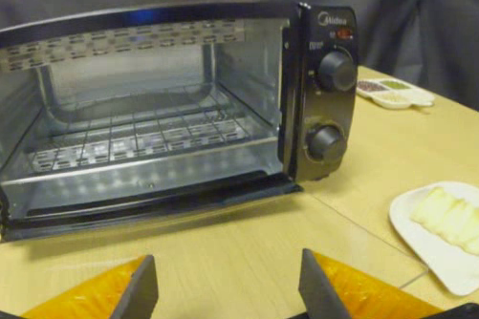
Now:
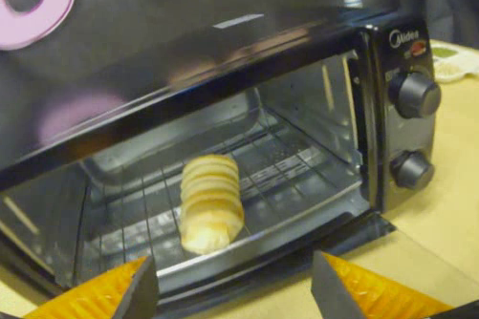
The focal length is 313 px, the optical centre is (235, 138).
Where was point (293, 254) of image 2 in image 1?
[201, 193]
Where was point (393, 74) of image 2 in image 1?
[317, 46]
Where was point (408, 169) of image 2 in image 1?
[321, 138]
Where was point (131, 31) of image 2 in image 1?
[121, 4]
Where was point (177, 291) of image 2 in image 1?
[91, 205]
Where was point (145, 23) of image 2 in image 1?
[136, 1]
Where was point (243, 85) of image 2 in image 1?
[193, 18]
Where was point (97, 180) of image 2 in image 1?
[51, 111]
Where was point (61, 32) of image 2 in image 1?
out of view
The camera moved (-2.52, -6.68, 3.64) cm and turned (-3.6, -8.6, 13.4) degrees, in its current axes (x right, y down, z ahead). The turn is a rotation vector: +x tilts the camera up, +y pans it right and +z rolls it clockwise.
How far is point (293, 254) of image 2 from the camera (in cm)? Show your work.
Same point in image 1: (201, 193)
Lens distortion: too large to triangulate
Depth by eye ~ 22.3 cm
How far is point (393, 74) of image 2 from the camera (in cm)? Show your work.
Same point in image 1: (317, 46)
Lens distortion: too large to triangulate
Depth by eye ~ 18.3 cm
